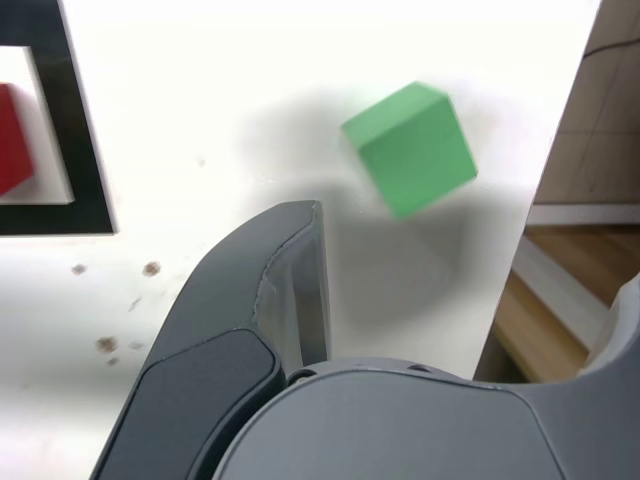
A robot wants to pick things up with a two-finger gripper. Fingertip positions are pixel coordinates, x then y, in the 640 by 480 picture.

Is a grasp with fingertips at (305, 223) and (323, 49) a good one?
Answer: No

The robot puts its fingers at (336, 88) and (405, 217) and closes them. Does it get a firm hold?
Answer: Yes

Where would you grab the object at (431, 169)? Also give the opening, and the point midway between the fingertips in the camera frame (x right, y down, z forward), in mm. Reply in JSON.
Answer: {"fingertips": [[341, 176], [460, 108]], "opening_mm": 62, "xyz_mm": [39, -46, 184]}

